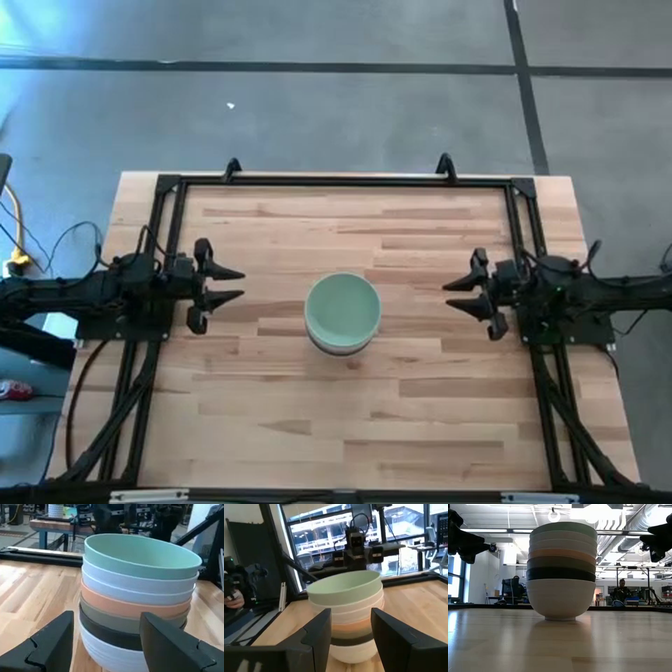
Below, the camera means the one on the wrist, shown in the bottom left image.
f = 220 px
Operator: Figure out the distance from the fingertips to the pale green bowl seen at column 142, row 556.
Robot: 10.4 in away.
